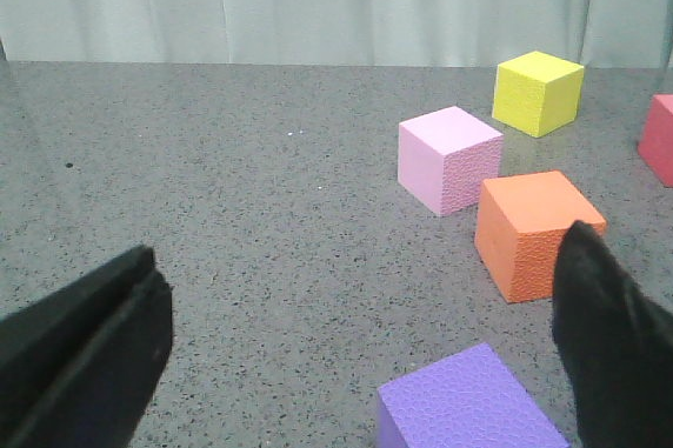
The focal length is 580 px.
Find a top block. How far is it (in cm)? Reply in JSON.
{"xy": [537, 89], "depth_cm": 55.2}
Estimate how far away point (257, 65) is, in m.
0.738
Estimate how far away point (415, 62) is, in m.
0.739
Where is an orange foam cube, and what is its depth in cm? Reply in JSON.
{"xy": [526, 211], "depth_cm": 37.0}
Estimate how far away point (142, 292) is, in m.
0.087
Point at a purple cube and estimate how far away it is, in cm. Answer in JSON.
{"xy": [459, 415], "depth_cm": 24.9}
